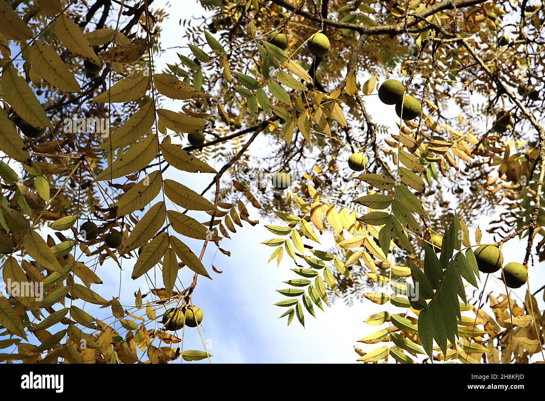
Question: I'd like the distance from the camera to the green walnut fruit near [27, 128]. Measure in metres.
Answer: 0.963 m

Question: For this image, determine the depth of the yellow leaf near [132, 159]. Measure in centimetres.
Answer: 67.2 cm

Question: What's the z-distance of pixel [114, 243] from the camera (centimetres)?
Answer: 109.8 cm

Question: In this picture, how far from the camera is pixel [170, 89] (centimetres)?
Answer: 68.9 cm

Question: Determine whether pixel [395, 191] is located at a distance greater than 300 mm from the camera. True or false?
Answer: true

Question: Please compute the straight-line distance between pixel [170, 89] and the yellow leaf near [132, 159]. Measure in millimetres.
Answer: 105 mm

